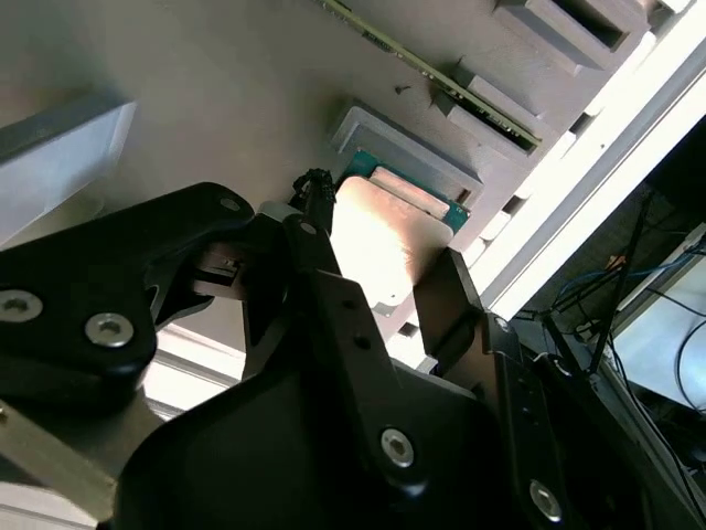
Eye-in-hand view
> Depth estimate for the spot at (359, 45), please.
6 inches.
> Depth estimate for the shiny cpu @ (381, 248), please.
6 inches.
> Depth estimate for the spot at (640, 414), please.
39 inches.
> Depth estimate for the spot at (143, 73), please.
6 inches.
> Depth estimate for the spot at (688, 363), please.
48 inches.
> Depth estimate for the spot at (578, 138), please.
7 inches.
